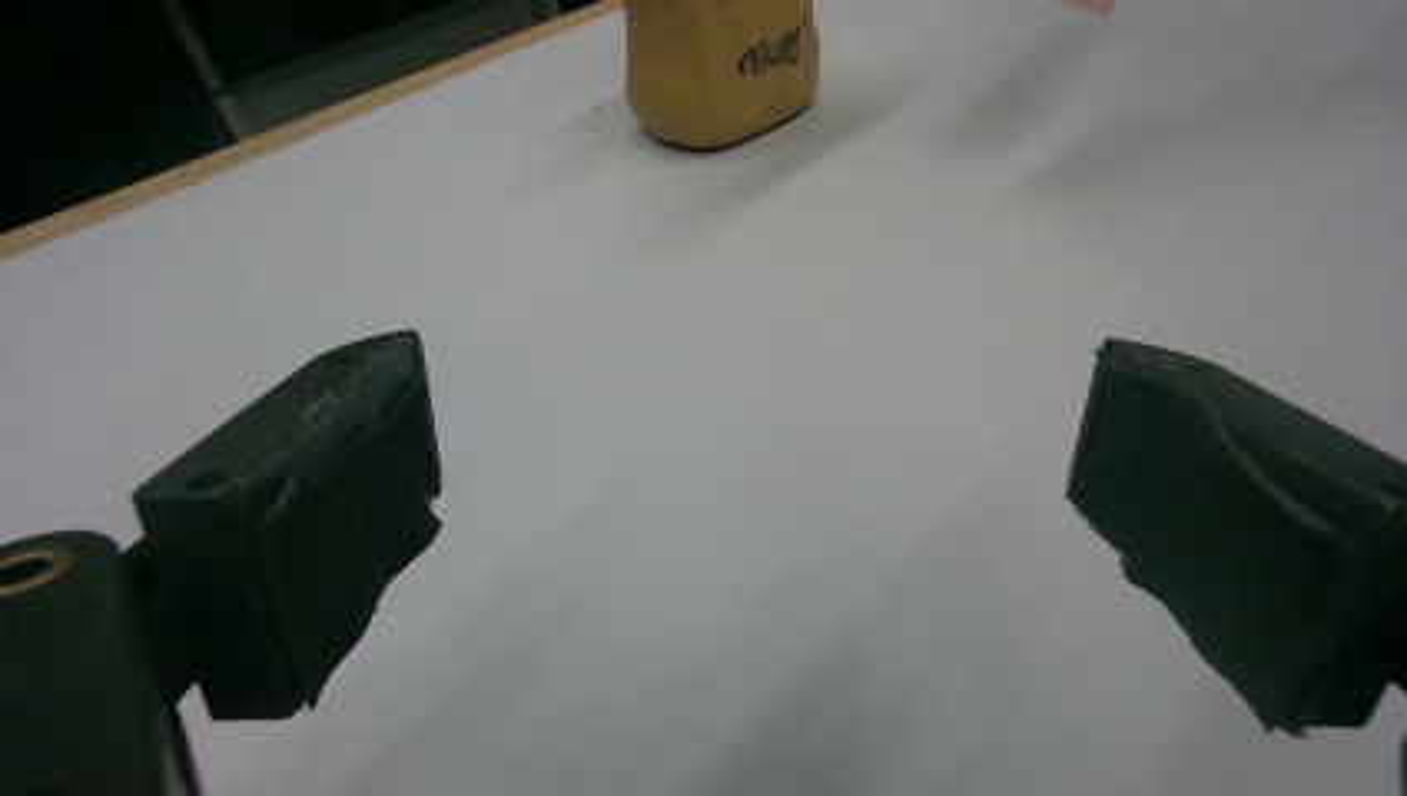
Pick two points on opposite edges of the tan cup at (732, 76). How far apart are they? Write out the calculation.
Real size ≈ 8.0 cm
Edge pixels: (628, 76), (817, 76)
Size in pixels = 817 - 628 = 189 px
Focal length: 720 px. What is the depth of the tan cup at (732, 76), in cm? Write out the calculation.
Distance from the camera = focal length · real size / size in pixels = 720 · 8.0 / 189 = 30.5 cm
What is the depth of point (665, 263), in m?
0.247
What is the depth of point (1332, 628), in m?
0.064
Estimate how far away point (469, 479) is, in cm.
18.5
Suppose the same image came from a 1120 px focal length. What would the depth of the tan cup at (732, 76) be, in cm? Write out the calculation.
Distance from the camera = focal length · real size / size in pixels = 1120 · 8.0 / 189 = 47.4 cm
